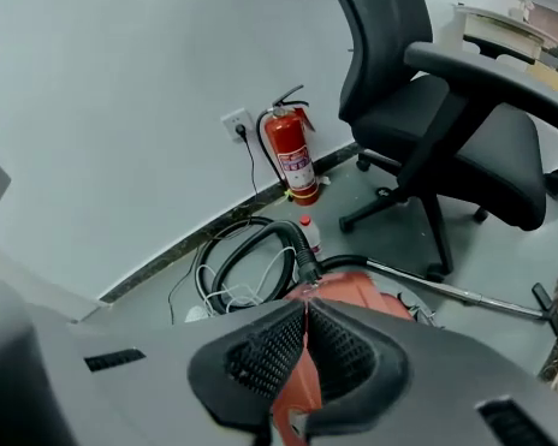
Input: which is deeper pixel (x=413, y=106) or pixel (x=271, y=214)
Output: pixel (x=271, y=214)
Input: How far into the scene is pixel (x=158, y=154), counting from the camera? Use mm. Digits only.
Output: 564
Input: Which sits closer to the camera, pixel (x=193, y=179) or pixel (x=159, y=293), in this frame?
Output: pixel (x=193, y=179)
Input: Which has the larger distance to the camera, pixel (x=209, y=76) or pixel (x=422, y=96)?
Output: pixel (x=209, y=76)
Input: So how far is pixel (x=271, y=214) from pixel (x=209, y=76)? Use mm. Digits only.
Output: 630
